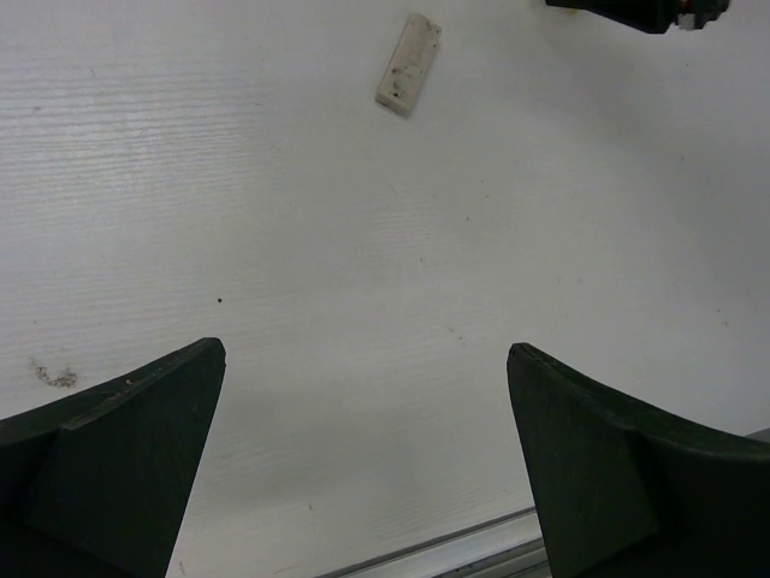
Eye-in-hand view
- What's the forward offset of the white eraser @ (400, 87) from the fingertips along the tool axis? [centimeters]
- 17.5cm
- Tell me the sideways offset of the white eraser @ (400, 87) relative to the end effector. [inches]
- 0.6in right
